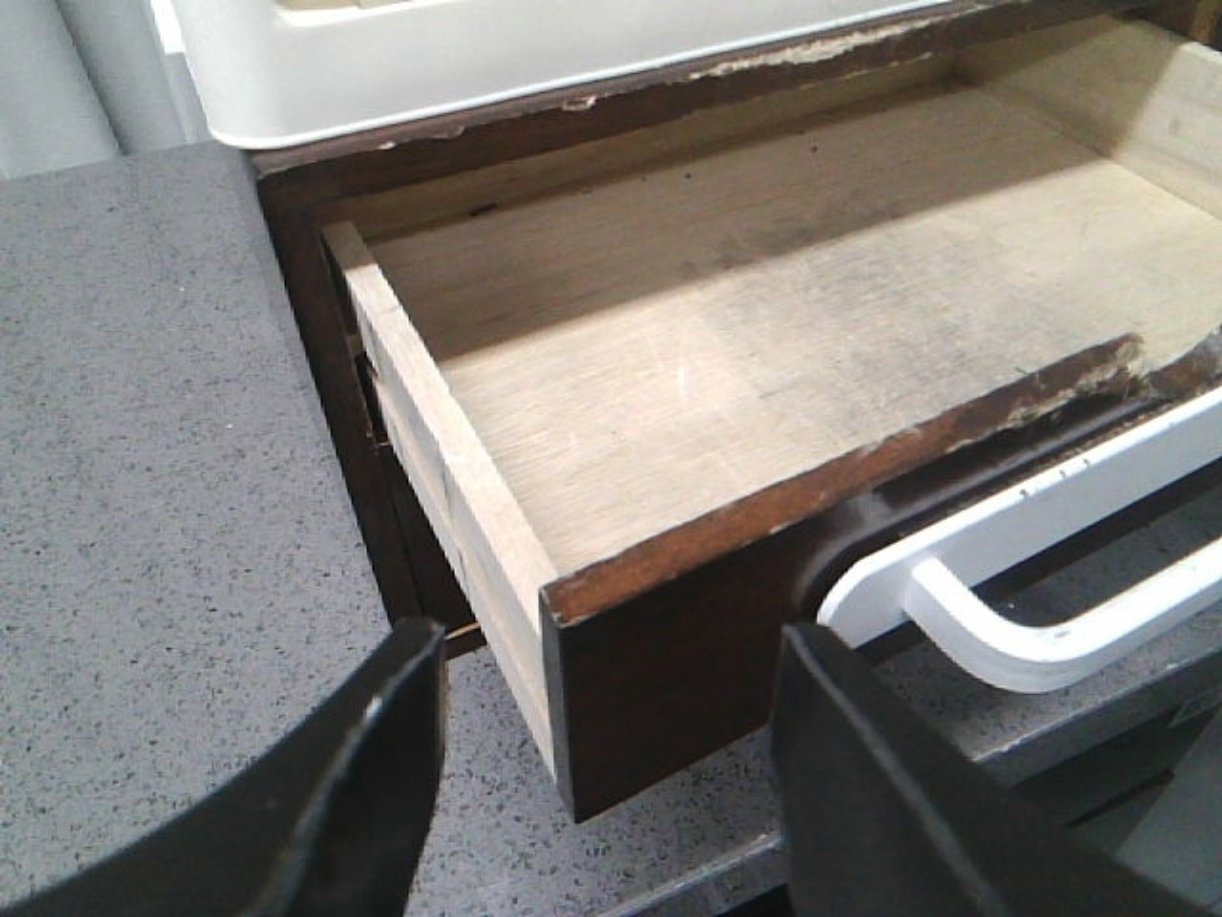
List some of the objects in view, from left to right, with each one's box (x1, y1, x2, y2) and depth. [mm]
white plastic bin: [174, 0, 945, 149]; 217 mm
brown wooden drawer cabinet: [256, 4, 1222, 818]; 308 mm

